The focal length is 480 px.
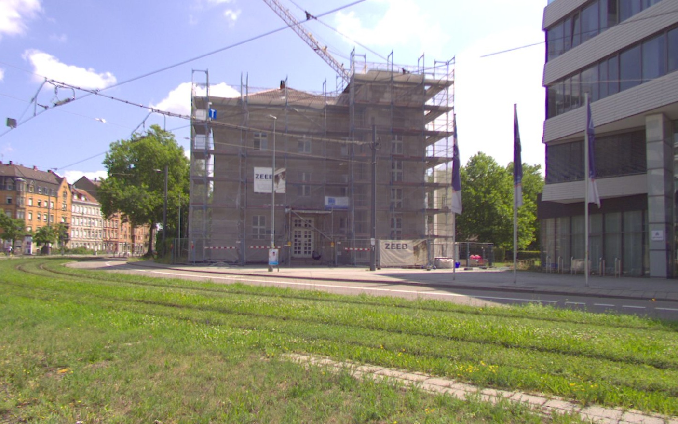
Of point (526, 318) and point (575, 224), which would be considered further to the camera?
point (575, 224)

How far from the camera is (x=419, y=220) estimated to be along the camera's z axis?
130 feet

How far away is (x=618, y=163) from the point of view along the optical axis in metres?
29.1

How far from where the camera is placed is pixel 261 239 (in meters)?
38.1

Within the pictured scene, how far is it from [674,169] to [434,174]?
50.3 feet

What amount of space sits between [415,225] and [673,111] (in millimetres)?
18366

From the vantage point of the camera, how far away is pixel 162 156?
194 ft

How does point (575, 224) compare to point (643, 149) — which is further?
point (575, 224)

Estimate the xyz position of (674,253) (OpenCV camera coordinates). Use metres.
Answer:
(17.60, 2.12, 26.50)

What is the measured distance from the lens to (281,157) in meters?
37.3

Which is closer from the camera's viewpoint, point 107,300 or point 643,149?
point 107,300

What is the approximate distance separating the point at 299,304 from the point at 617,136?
2488cm

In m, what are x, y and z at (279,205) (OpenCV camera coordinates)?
(-4.82, -0.47, 38.42)

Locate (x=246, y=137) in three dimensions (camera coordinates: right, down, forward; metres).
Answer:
(-7.41, -5.78, 38.12)

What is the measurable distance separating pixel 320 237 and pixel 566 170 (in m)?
17.8

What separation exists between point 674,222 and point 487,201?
34478mm

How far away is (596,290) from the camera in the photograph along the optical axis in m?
16.9

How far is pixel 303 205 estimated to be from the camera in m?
38.7

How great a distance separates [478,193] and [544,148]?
32.5 m

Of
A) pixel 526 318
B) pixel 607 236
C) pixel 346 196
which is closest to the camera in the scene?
pixel 526 318

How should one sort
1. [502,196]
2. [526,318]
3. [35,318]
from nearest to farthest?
[35,318] < [526,318] < [502,196]

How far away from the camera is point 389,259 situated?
33022 mm

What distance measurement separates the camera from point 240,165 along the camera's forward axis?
36.3m
